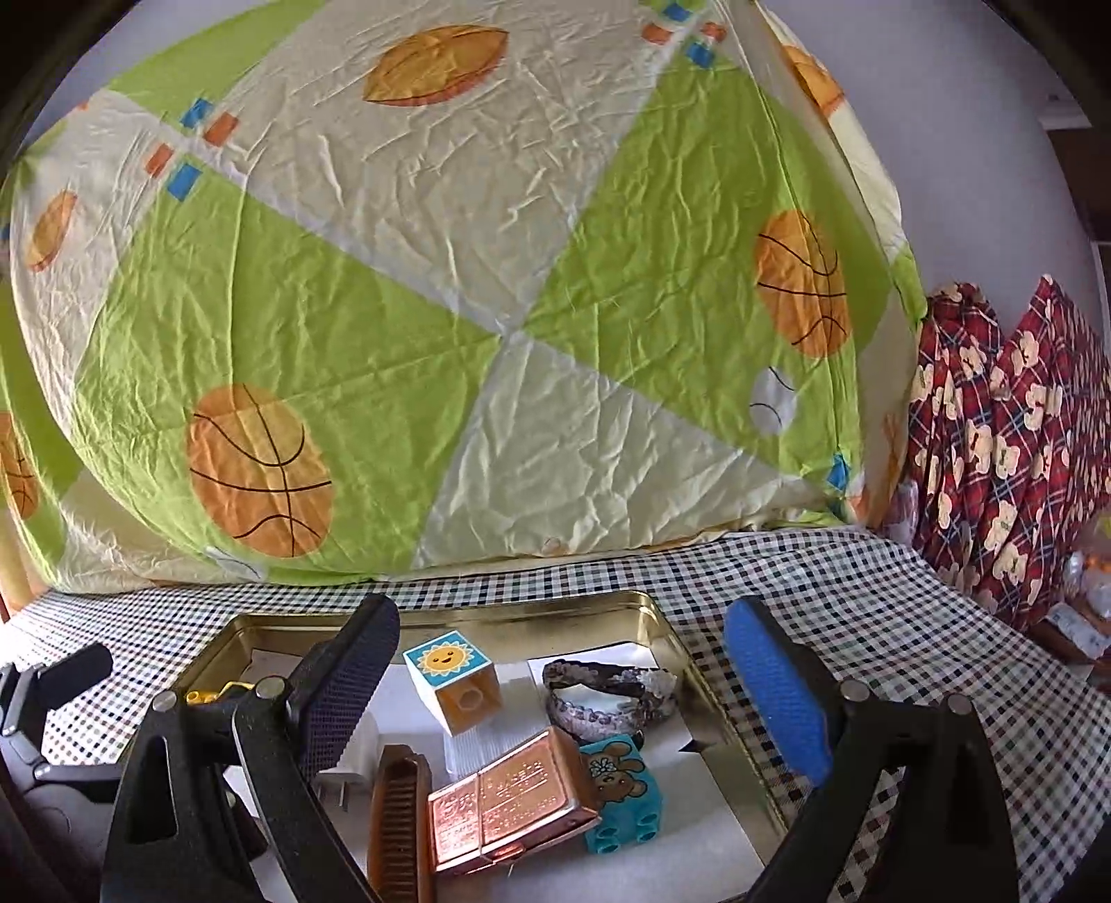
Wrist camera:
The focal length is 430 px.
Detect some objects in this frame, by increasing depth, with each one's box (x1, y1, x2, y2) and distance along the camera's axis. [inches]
copper rectangular box: [428, 727, 600, 875], 4.6 in
teal toy block: [580, 735, 663, 854], 4.8 in
wooden sun cube: [404, 631, 502, 736], 6.6 in
grey patterned headband: [542, 659, 678, 744], 6.8 in
gold metal tray: [174, 591, 786, 865], 9.8 in

